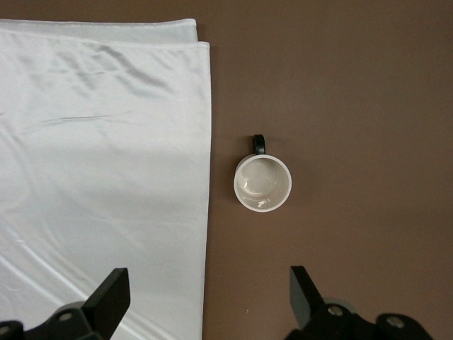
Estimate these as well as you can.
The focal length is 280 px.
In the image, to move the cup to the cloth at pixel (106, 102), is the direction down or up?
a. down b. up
b.
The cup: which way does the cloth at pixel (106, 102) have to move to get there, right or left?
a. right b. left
a.
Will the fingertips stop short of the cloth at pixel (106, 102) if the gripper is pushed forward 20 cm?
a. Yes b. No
a.
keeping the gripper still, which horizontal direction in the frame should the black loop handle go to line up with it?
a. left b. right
a.
